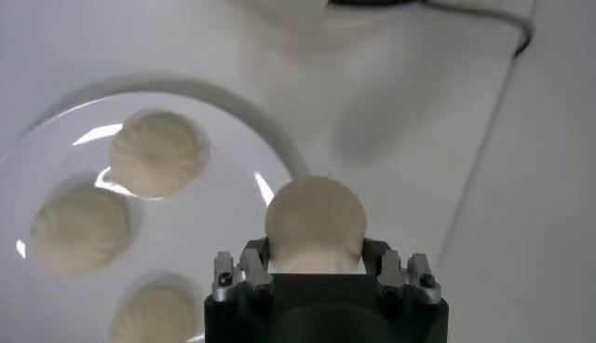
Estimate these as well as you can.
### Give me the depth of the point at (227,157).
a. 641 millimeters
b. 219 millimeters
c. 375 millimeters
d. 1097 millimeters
c

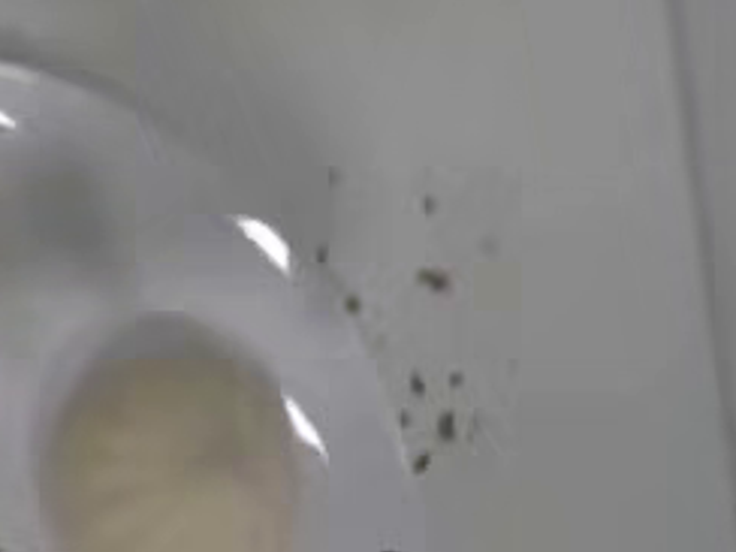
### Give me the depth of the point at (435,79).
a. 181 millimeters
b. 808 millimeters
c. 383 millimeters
c

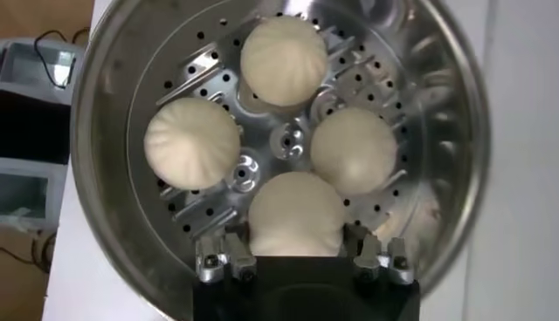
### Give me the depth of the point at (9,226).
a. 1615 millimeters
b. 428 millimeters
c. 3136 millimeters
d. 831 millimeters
d

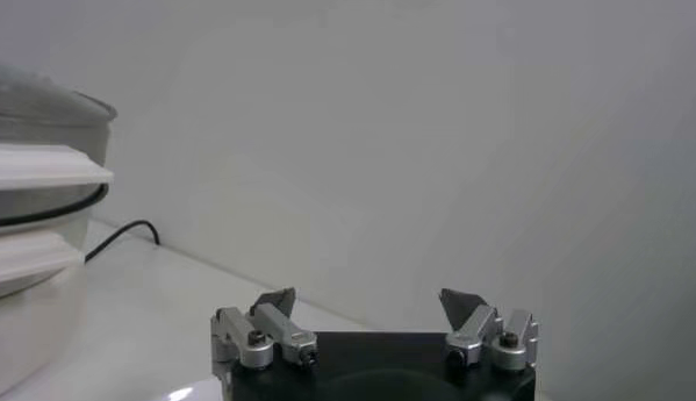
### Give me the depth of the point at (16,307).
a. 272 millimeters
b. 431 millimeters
a

